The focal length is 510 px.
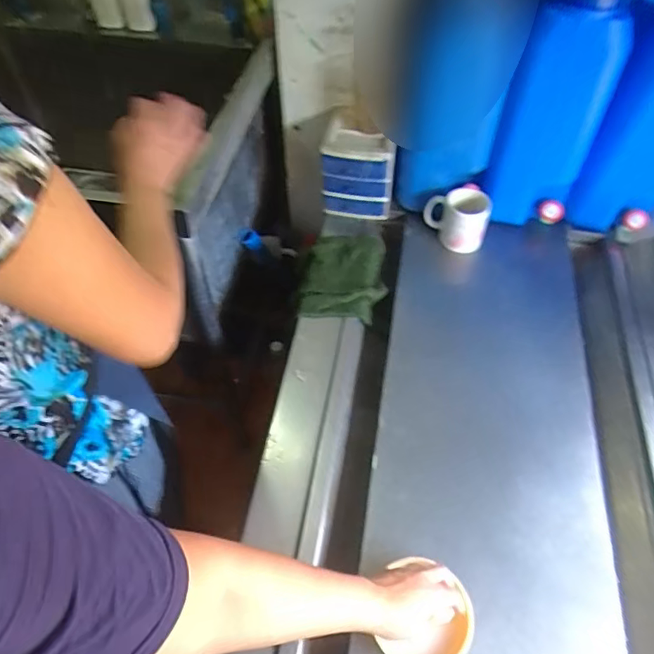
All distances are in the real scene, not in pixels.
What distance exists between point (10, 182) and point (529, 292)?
86.6 cm

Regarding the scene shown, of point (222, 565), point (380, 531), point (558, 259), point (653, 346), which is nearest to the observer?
point (222, 565)

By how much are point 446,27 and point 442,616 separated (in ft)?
3.154

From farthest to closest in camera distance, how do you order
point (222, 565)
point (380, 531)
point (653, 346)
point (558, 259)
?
point (558, 259)
point (653, 346)
point (380, 531)
point (222, 565)

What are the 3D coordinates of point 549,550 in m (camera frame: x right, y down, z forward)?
(0.293, 0.294, 0.672)

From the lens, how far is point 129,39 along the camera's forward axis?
110.1cm

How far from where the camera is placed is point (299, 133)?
3.695 ft

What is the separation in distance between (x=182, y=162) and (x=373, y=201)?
43.2 centimetres

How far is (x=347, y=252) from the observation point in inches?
39.34

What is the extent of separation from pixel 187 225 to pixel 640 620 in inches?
32.90

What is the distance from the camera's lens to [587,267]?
105.3 centimetres

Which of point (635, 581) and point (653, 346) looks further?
point (653, 346)

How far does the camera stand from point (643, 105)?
82.5 cm

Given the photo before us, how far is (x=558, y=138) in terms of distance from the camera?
88.9cm

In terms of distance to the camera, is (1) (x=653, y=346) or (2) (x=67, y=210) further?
(1) (x=653, y=346)

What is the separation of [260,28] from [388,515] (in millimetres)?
928

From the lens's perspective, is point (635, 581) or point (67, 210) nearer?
point (67, 210)

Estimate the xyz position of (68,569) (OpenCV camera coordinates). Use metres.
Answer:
(-0.108, 0.101, 0.214)

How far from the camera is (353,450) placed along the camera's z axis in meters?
0.809

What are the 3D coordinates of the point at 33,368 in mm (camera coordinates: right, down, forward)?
(-288, 40, 501)

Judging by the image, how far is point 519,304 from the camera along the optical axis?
0.940 metres

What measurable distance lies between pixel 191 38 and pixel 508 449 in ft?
3.299

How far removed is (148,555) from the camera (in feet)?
0.897
